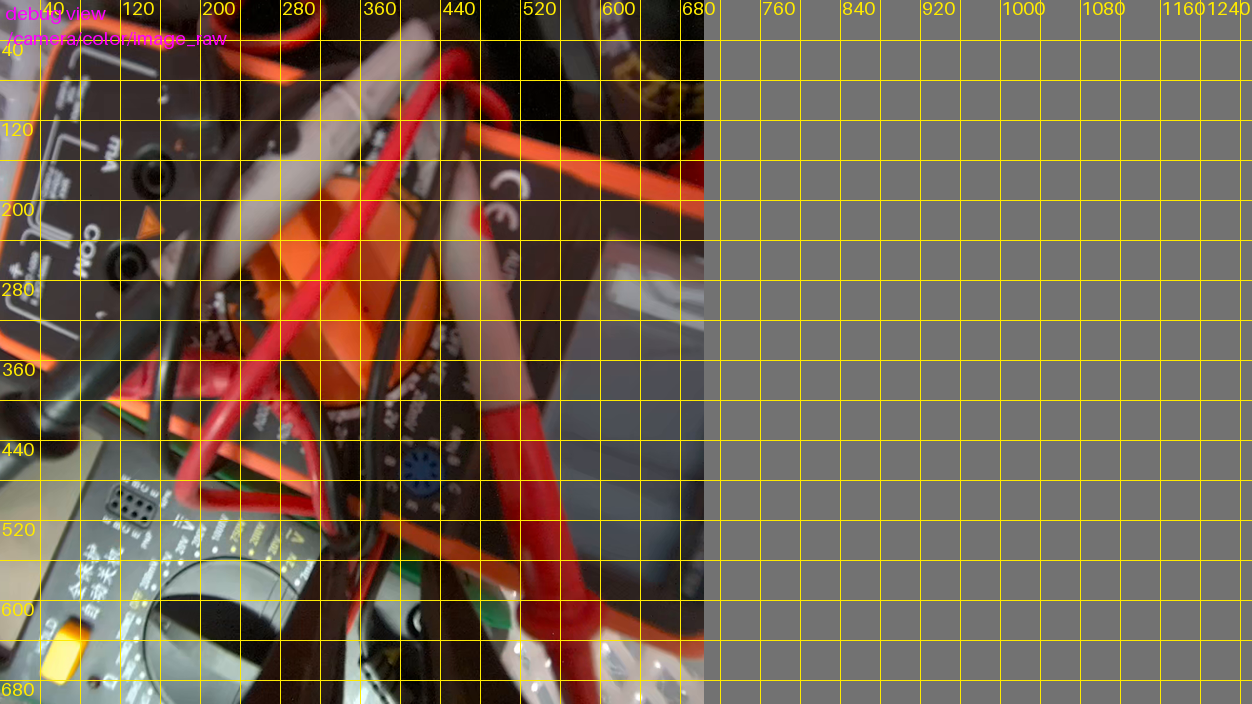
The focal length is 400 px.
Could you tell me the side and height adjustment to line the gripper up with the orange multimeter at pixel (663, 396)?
5.1 cm to the right / 4.8 cm up
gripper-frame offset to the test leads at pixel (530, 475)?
2.4 cm to the right / 4.1 cm up / 1.4 cm back
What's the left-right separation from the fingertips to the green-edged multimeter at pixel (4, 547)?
10.3 cm to the left
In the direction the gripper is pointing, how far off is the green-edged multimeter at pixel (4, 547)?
1.0 cm
